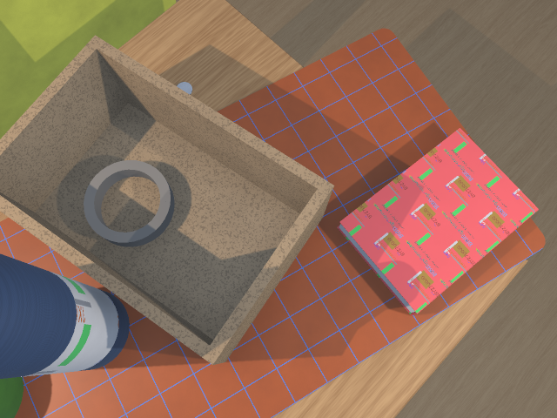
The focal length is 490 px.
What is the distance between the camera and the book located at <436, 220>? Answer in inches. Return JSON. -> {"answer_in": 22.2}
Is distance camera to point <130, 381> smaller than 40 inches? Return JSON. -> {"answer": true}
Point <34, 15> is how far from the camera? Answer in inches. Return JSON. -> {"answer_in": 25.9}
Quick one: point <452, 21> or point <51, 117>, which is farther out from the camera? Return JSON. -> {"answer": "point <452, 21>"}
From where this photo was taken, how far away is point <212, 154>? Answer in inches. Return JSON. -> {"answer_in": 23.5}
